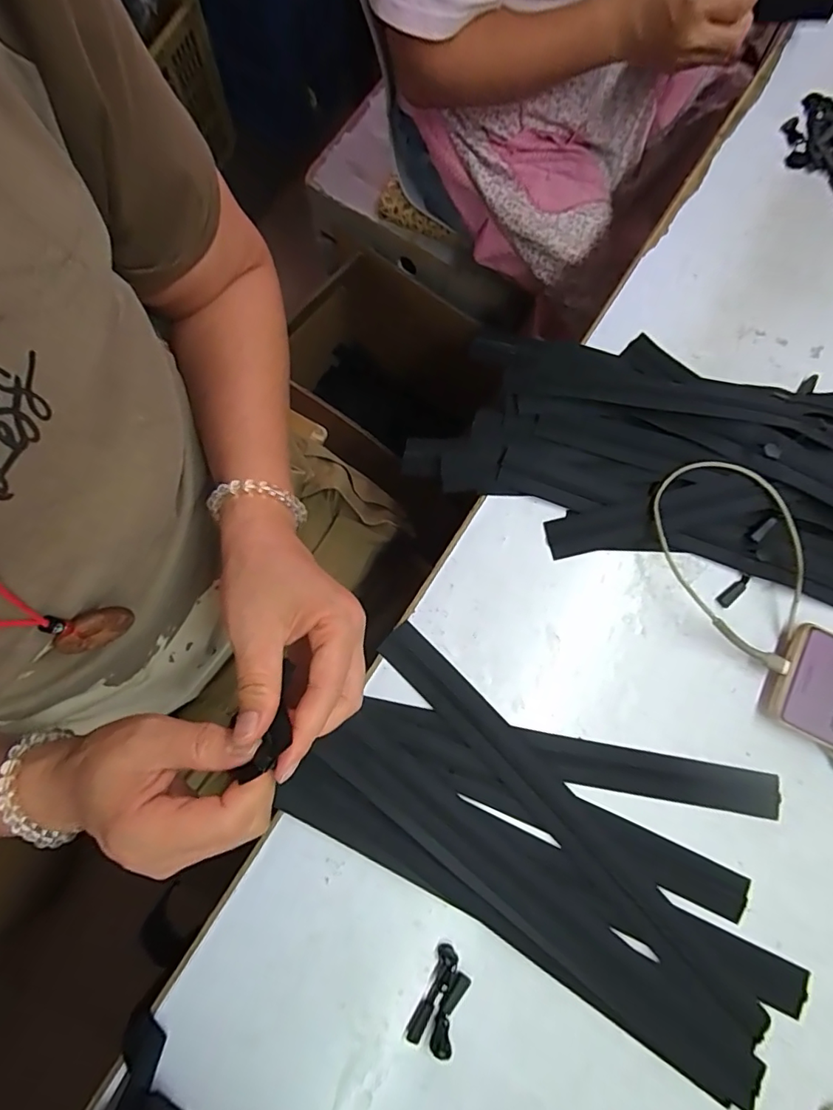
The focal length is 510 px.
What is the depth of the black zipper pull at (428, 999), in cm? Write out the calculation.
Edge pixels: (451, 945), (414, 1044)
Real span ~ 6.9 cm
Apparent span = sqrt((451 - 414)**2 + (1044 - 945)**2) = 106 px
Depth = focal length * real span / apparent span = 510 * 6.9 / 106 = 33.2 cm
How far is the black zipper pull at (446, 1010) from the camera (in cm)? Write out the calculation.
Edge pixels: (460, 971), (437, 1058)
Real span ~ 5.8 cm
Apparent span = sqrt((460 - 437)**2 + (1058 - 971)**2) = 90 px
Depth = focal length * real span / apparent span = 510 * 5.8 / 90 = 32.9 cm
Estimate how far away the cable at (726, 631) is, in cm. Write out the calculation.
Edge pixels: (652, 499), (788, 671)
Real span ~ 16.5 cm
Apparent span = sqrt((788 - 652)**2 + (671 - 499)**2) = 219 px
Depth = focal length * real span / apparent span = 510 * 16.5 / 219 = 38.4 cm
